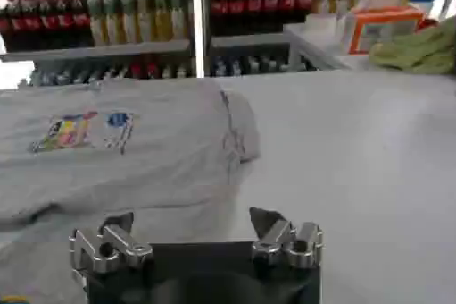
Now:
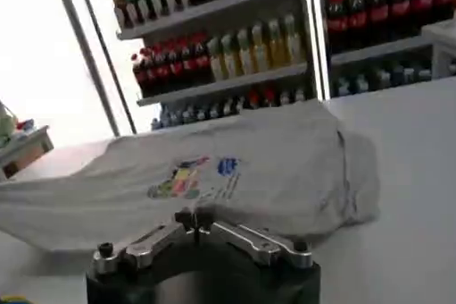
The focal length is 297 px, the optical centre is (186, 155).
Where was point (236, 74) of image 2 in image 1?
[119, 41]
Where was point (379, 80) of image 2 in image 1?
[250, 68]
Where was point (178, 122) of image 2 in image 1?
[51, 84]
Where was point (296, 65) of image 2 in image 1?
[179, 42]
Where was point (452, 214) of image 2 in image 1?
[262, 202]
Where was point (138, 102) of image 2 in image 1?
[1, 56]
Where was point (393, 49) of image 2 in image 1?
[262, 41]
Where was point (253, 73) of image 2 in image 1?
[137, 43]
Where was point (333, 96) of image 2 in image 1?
[211, 76]
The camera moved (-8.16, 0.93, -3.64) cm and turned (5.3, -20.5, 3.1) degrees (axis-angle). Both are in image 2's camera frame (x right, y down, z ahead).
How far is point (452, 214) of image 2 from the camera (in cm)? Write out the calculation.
In image 1: (262, 202)
Lens distortion: too large to triangulate
Estimated depth: about 29.3 cm
